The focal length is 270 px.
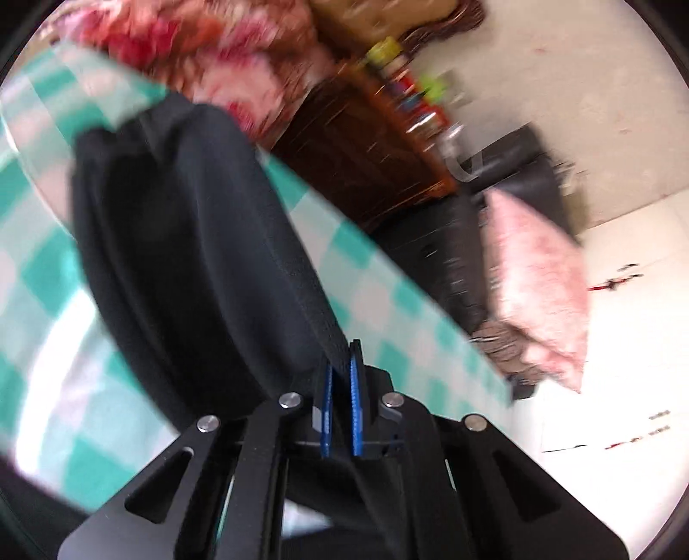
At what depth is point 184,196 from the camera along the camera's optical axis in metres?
0.150

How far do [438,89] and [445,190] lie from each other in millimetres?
471

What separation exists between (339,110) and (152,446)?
2.849ft

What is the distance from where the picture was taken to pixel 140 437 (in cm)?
12.0

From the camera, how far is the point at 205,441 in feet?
0.165

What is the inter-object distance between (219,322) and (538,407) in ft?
4.464

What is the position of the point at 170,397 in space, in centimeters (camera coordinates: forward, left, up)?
(12.0, 10.2, -6.7)

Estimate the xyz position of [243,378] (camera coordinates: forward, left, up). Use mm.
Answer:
(158, 66, -63)

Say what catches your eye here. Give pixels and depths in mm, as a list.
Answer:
- teal-and-white checked table (388, 293): 346 mm

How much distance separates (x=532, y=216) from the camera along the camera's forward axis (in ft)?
2.403

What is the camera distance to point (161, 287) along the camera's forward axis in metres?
0.138

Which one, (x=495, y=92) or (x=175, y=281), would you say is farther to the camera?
(x=495, y=92)

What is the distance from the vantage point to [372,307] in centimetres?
31.8

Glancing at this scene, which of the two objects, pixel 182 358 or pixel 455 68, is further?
pixel 455 68

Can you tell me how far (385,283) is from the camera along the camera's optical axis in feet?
1.139

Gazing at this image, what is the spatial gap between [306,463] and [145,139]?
0.862ft

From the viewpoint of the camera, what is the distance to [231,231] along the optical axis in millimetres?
147

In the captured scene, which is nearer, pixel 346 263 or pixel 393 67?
pixel 346 263
